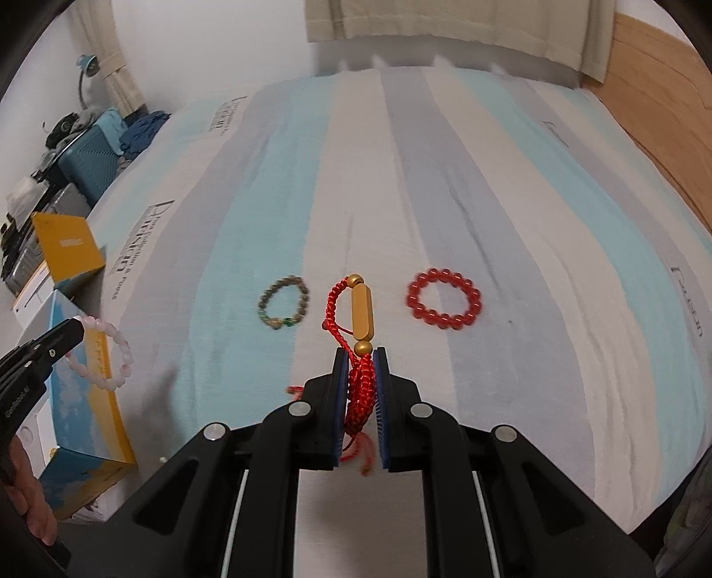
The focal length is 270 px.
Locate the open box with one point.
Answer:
(85, 427)

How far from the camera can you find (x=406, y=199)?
38.0 cm

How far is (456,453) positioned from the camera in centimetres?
5.6

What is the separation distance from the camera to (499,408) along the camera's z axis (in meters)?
0.213

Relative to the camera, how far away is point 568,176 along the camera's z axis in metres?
0.416

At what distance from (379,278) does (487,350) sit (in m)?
0.139

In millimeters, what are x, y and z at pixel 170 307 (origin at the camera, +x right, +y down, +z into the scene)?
(-258, 23, 300)

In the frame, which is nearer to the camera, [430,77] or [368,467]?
[368,467]

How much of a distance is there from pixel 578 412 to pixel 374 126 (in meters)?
0.635

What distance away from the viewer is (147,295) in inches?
12.39

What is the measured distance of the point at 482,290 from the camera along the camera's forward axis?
282 mm

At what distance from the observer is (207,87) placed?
0.771 metres

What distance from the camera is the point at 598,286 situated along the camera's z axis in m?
0.270

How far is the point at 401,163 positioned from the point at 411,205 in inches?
4.76

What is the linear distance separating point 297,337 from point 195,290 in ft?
0.556

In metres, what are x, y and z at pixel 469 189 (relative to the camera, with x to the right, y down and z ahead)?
(0.165, -0.158, 0.389)

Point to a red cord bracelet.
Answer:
(352, 311)
